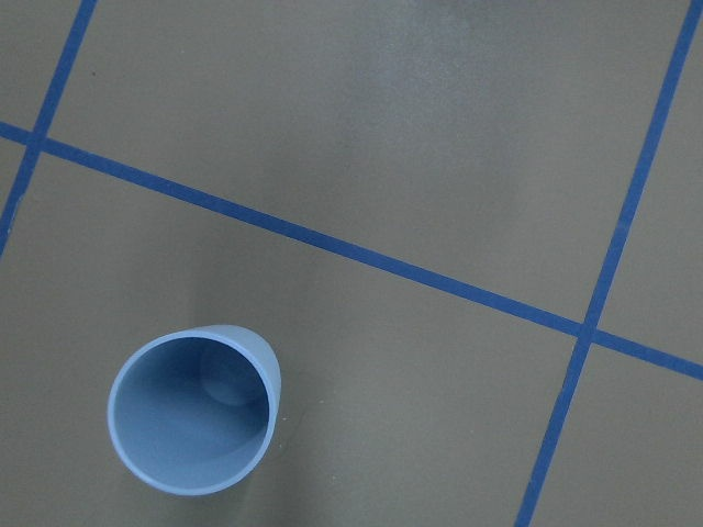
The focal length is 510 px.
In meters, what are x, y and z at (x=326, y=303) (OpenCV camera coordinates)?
(-0.017, 0.029, 0.349)

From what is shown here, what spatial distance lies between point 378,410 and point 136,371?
163mm

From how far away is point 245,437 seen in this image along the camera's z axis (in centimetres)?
30.0

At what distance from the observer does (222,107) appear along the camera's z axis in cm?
34.7

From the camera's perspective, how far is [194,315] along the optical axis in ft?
1.136

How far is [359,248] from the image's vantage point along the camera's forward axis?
349mm

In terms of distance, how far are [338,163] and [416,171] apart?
54 millimetres

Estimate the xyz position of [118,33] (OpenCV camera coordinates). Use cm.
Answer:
(-16.0, -15.6, 34.5)

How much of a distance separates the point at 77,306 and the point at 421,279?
9.26 inches

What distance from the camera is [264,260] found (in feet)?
1.140

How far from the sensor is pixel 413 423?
35.0cm

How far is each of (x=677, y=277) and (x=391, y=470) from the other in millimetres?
242

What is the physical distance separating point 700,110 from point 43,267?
18.48 inches

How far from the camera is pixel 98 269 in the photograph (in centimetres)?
34.4

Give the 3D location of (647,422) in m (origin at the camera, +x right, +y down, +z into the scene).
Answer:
(0.207, 0.113, 0.354)

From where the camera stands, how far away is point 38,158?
343 mm

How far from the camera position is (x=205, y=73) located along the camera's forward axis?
0.347 metres

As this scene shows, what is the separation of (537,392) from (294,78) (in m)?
0.275
